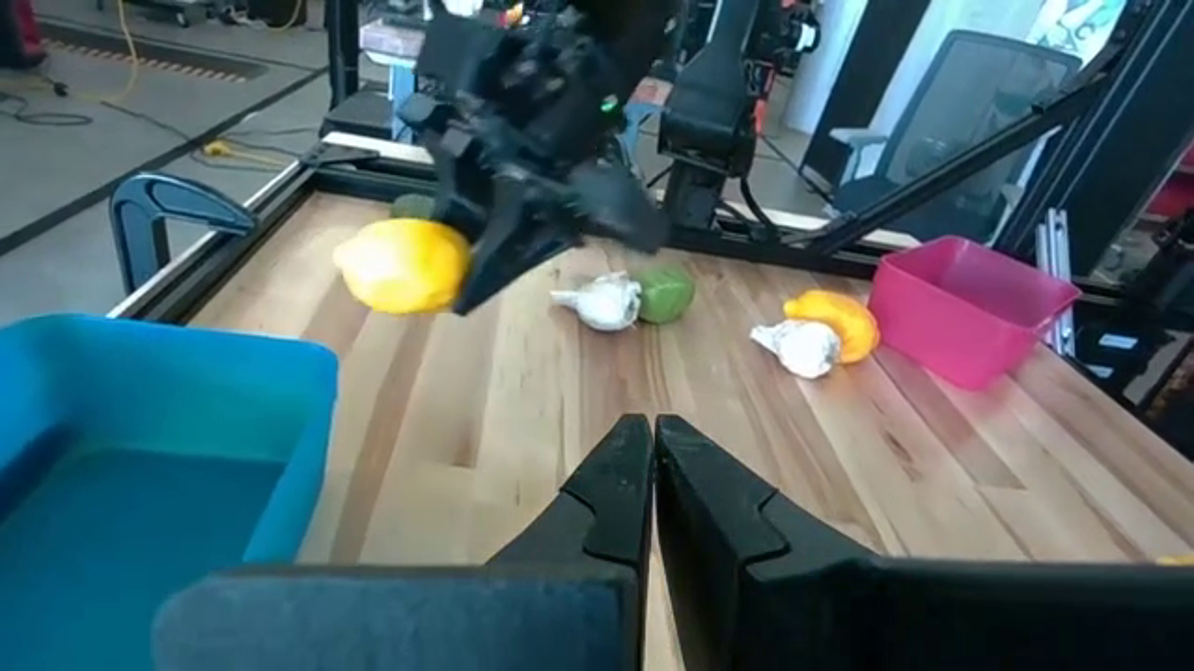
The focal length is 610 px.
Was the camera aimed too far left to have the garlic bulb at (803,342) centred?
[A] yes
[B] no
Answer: [A]
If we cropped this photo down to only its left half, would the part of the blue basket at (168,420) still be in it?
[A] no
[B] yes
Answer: [B]
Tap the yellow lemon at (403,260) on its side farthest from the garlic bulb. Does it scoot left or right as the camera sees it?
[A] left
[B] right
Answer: [B]
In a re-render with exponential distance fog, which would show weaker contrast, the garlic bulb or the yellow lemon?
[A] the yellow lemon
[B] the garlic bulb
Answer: [B]
